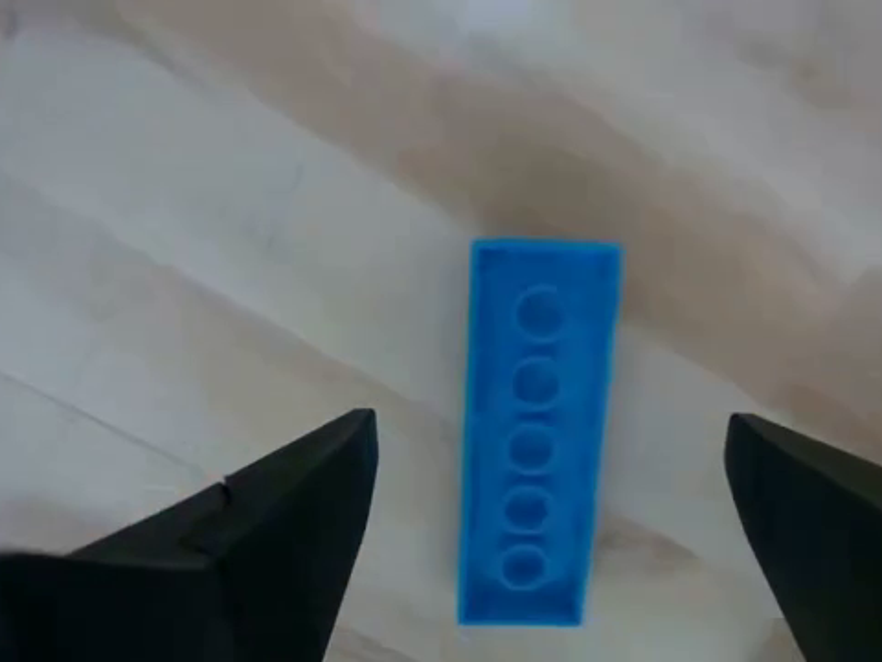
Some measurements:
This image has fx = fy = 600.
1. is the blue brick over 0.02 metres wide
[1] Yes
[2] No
1
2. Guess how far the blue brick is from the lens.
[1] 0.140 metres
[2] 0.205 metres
1
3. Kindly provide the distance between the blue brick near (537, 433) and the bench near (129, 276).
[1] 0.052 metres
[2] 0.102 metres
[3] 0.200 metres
2
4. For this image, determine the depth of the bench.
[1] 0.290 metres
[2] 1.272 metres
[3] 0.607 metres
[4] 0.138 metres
4
